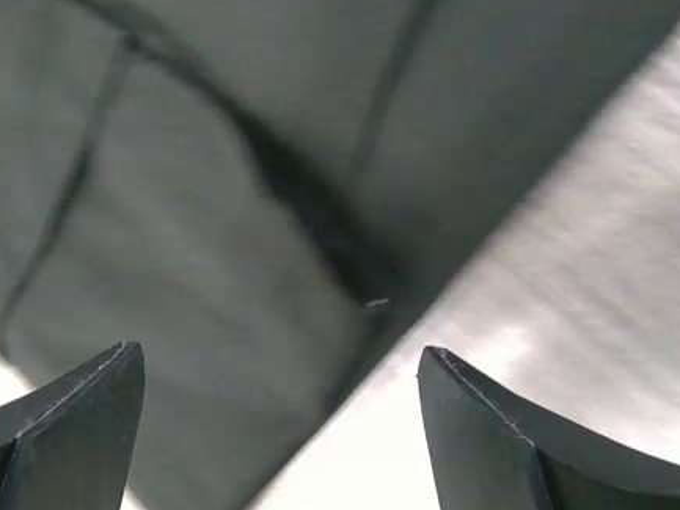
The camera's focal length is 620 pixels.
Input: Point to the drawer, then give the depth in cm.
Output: not visible
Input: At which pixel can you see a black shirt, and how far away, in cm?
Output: (179, 143), 20.1 cm
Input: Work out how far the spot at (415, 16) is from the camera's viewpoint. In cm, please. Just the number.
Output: 17.5
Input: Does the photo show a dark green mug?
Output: no
